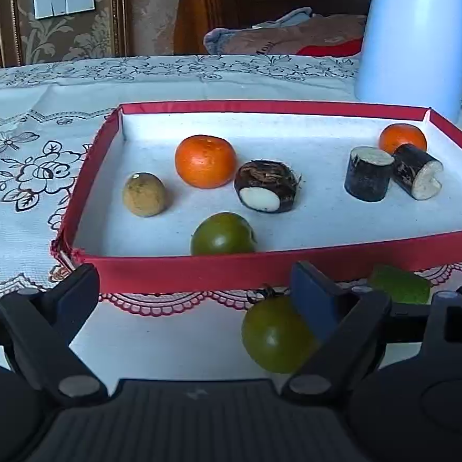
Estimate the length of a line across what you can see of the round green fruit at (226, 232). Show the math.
True size ≈ 3.2 cm
Endpoints: (192, 235), (253, 231)
Apparent size = √((253 - 192)² + (235 - 231)²) = 61 px
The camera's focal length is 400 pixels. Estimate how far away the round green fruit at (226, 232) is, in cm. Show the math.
Distance = focal length × true size / apparent size = 400 × 3.2 / 61 = 21.0 cm
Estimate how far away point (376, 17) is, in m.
0.413
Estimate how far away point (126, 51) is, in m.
1.103
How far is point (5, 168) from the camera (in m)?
0.312
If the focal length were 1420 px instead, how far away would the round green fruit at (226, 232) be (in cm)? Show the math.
Distance = focal length × true size / apparent size = 1420 × 3.2 / 61 = 74.5 cm
